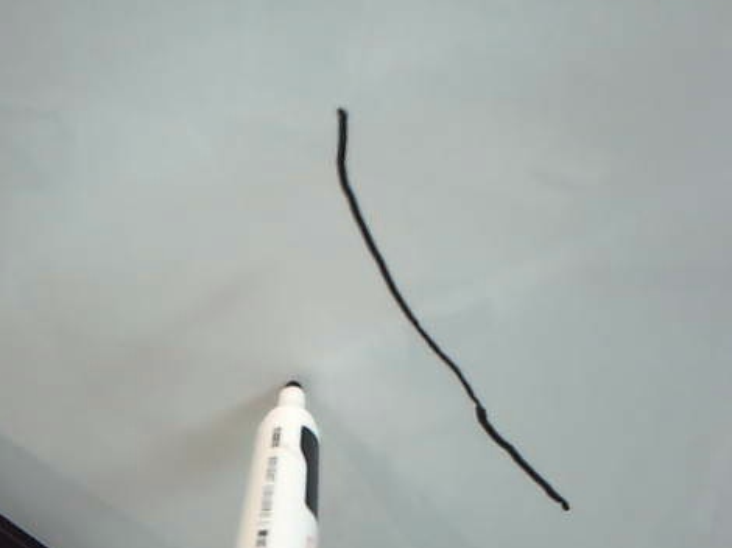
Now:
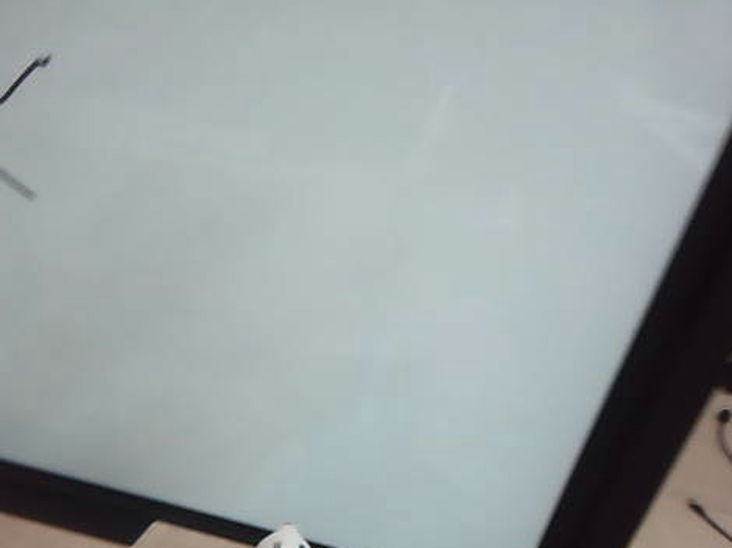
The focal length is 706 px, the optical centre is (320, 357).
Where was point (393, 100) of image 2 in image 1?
out of view
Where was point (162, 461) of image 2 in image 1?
out of view
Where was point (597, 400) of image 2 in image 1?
out of view
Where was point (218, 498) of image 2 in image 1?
out of view
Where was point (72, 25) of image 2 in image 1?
out of view
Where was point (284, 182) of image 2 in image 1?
out of view
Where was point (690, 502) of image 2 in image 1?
out of view
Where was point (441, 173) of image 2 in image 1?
out of view
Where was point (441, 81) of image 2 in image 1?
out of view
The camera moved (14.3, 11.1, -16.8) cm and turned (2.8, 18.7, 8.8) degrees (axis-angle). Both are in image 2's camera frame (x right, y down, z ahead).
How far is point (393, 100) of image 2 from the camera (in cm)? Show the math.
Match in image 1: out of view, so can't triangulate
Estimated depth ≈ 27.6 cm
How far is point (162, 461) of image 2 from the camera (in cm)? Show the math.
Match in image 1: out of view, so can't triangulate
Estimated depth ≈ 39.0 cm
